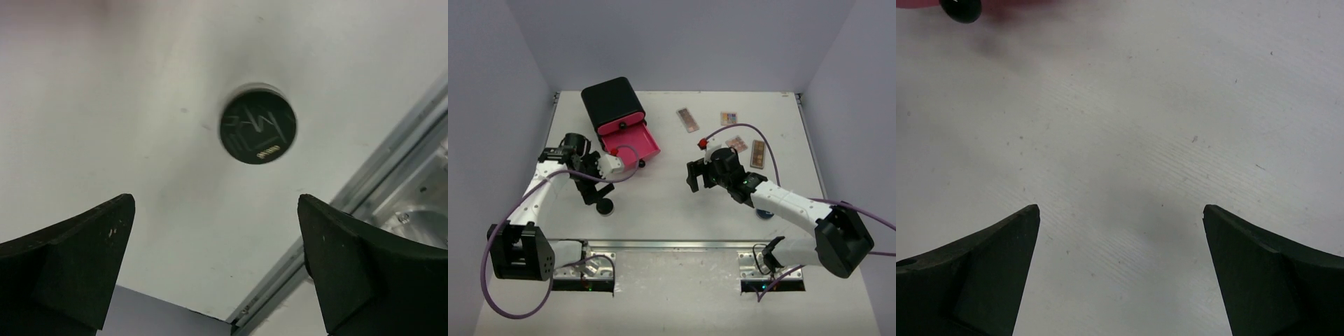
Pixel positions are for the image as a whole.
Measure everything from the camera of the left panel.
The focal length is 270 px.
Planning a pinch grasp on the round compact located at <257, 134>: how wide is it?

Around 6.1 cm

